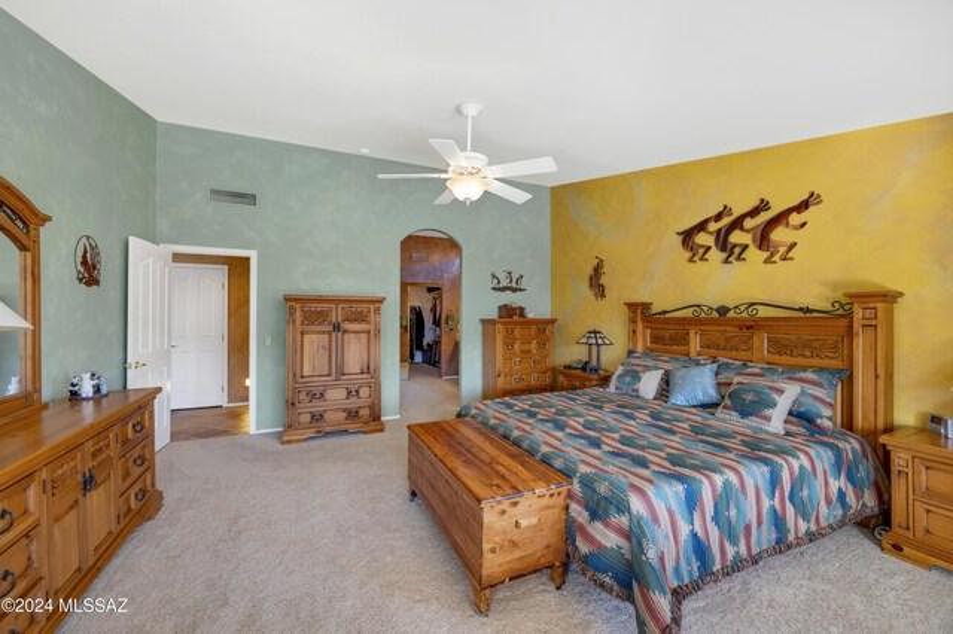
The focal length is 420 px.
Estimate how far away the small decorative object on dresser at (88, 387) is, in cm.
290.0
